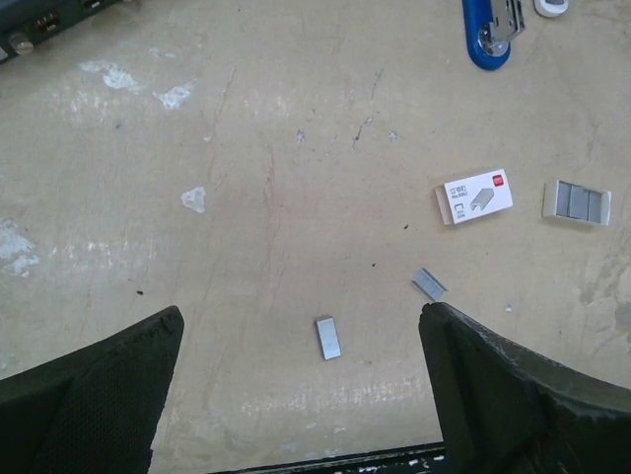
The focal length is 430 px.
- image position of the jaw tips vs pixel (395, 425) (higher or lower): Higher.
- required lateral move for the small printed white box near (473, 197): Right.
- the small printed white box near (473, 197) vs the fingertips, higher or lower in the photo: Higher.
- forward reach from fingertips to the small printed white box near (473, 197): 15.6cm.
